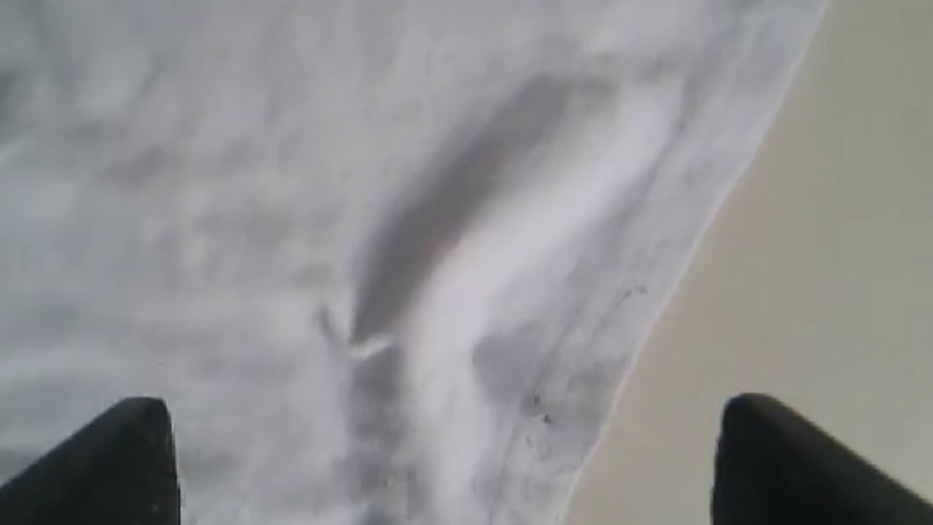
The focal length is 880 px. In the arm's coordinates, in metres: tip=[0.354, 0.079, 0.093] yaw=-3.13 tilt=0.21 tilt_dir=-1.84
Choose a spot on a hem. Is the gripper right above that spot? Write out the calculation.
Hem: pixel (667, 241)
Spot straight below the gripper: (414, 280)
Error right in the picture ≈ 0.067 m
Error up in the picture ≈ 0.010 m
Picture right, in the arm's axes = (cos(yaw), sin(yaw)) = (cos(-3.13), sin(-3.13)) = (-1.000, -0.012)
Picture up, in the arm's axes = (-sin(yaw), cos(yaw)) = (0.012, -1.000)
Move = error right * picture right + error up * picture up = 0.067 * (-1.000, -0.012) + 0.010 * (0.012, -1.000) = (-0.067, -0.011) m
Target = tip + move = (0.354, 0.079) + (-0.067, -0.011) = (0.287, 0.068) m
Length of the move = sqrt((-0.067)^2 + (-0.011)^2) = 0.068 m
Lined up (within 0.02 m)? 0.068 >= 0.02, so no
